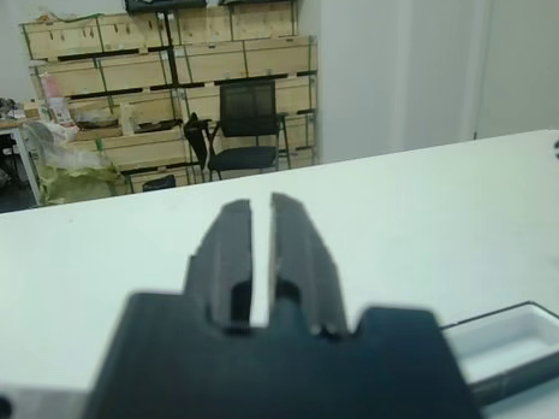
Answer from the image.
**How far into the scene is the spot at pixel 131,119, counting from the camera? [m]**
approximately 2.75 metres

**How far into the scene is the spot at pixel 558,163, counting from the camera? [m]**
approximately 0.64 metres

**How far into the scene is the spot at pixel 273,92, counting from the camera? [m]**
approximately 2.60 metres

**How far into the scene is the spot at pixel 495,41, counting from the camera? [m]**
approximately 2.61 metres

